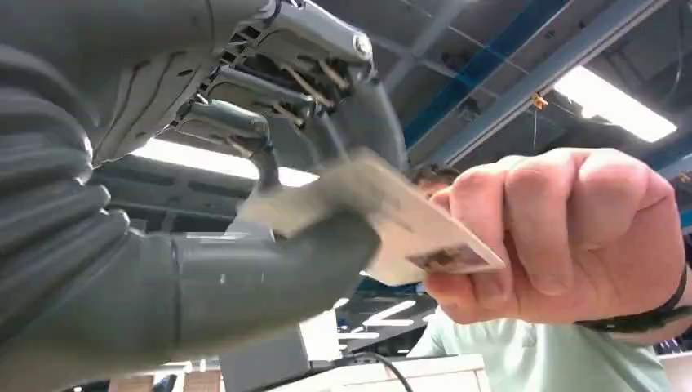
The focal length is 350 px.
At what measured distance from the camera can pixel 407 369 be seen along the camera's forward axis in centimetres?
36.7

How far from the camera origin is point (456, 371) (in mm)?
396

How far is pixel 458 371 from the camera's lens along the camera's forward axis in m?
0.40

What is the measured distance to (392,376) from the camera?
35.7 centimetres

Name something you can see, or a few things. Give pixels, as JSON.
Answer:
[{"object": "card", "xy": [383, 221]}]
